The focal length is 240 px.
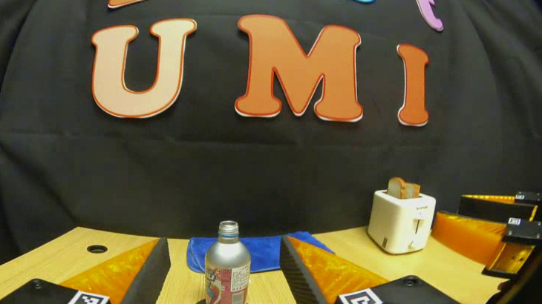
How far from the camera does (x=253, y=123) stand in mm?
581

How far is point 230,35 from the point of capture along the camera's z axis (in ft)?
1.81

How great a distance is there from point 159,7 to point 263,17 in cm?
30.8

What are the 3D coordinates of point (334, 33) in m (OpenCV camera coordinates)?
(0.205, -0.384, 0.603)

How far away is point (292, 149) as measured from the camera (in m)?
0.62

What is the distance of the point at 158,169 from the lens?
1.751 ft

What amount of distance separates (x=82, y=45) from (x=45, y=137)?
0.33m

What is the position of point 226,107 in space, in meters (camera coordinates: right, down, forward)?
(-0.106, -0.122, 0.560)

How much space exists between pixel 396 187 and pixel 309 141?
0.29 m

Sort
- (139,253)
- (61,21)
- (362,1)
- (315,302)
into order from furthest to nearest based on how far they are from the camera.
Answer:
(362,1) > (61,21) > (139,253) > (315,302)

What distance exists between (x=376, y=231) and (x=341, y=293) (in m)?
0.62

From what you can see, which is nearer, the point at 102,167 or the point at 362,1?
the point at 102,167

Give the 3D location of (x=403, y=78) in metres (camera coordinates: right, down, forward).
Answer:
(0.477, -0.271, 0.702)

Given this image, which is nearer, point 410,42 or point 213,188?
point 213,188

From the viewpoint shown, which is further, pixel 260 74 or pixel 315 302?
pixel 260 74

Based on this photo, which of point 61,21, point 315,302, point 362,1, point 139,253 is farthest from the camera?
point 362,1

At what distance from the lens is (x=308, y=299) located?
91 mm

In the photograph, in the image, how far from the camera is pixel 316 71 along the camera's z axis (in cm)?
60.1

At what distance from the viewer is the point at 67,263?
0.31m

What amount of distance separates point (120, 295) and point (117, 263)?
31 millimetres

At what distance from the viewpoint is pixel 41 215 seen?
0.41 m

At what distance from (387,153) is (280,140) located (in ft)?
1.22

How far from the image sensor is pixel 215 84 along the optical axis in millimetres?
549
